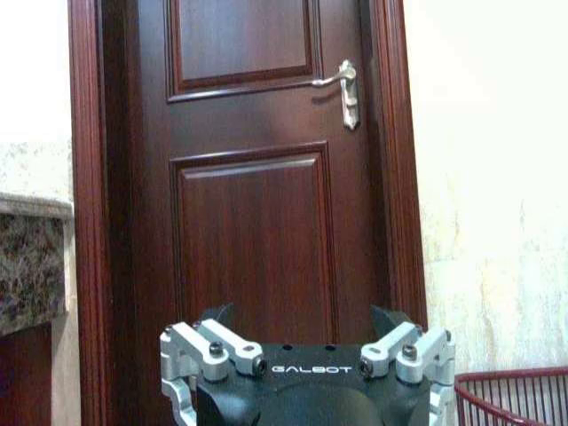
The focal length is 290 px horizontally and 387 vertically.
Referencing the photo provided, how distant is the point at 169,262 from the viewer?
0.81m

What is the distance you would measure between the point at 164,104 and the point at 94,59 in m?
0.18

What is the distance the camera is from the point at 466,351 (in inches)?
26.24

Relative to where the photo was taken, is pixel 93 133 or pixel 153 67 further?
pixel 153 67

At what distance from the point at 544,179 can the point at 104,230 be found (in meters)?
1.06

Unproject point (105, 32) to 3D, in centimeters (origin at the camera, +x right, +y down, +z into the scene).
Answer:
(-48.4, -37.0, 76.2)

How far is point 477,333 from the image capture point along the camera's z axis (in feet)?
2.19

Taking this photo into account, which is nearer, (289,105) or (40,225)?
(40,225)

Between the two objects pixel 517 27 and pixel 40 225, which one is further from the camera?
pixel 517 27

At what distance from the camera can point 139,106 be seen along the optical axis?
833 millimetres

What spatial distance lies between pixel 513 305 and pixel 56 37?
4.091 ft

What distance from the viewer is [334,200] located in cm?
79.7

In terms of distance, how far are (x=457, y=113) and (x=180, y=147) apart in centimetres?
73.0

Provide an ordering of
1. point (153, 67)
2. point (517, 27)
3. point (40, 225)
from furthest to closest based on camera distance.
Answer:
point (153, 67)
point (517, 27)
point (40, 225)

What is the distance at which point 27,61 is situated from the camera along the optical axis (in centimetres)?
75.8

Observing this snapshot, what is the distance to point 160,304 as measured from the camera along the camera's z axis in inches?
31.79

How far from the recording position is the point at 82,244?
0.71 meters

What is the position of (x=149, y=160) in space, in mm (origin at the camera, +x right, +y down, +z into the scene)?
(-395, -124, 825)

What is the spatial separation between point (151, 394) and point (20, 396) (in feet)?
0.90

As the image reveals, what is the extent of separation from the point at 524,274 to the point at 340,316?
437 millimetres

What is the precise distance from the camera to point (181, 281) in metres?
0.81

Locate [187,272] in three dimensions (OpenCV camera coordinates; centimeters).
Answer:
(-27.9, 11.5, 80.8)

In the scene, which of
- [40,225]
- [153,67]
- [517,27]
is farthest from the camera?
[153,67]
